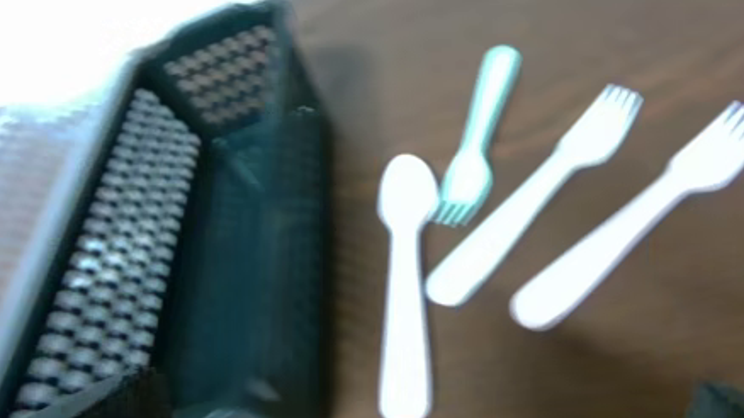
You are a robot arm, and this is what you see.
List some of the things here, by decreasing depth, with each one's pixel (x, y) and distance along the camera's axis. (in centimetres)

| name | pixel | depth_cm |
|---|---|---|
| light teal plastic fork | [466, 186] | 32.7 |
| white plastic fork | [598, 133] | 31.9 |

